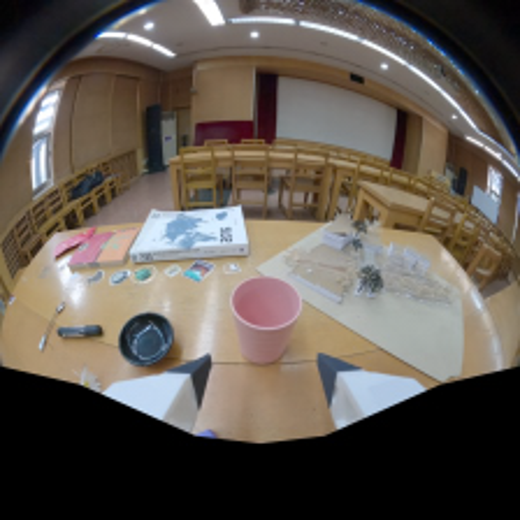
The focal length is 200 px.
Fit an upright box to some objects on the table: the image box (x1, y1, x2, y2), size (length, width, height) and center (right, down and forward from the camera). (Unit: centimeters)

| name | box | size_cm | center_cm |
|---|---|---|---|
| black bowl | [118, 313, 174, 367] | [9.1, 7.8, 2.6] | [-17.4, 12.3, 25.5] |
| pink cup | [230, 276, 302, 364] | [7.8, 7.8, 10.5] | [0.4, 8.6, 25.1] |

